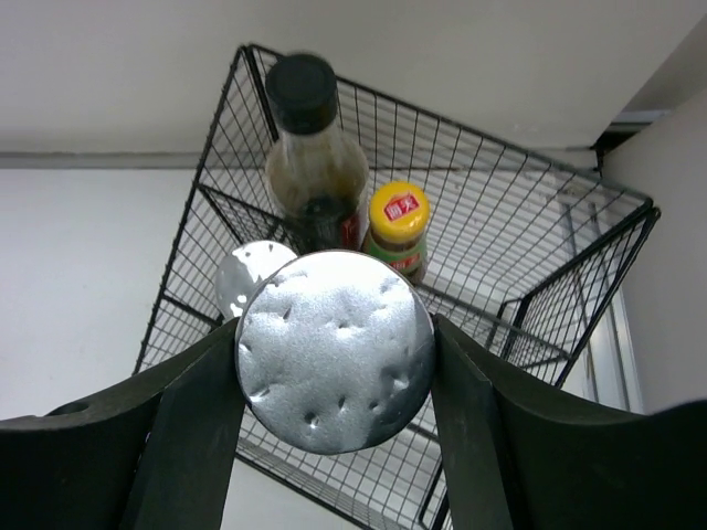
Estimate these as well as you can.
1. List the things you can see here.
A black wire basket, a black-capped bottle, a yellow-lidded jar, a round silver object in dark gripper fingers, and another shiny silver object.
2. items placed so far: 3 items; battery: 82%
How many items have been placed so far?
3 items
3. The spot at pixel (491, 253) to the tall dark black-capped bottle at (315, 155), how far? Measure in millimeters. Reply in plain English.
296 mm
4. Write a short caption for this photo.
A gripper holding a round silver object over a wire basket of containers.
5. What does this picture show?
A gripper holds a round, dented silver object above a black wire basket with a black-capped bottle and a yellow-lidded jar in it.
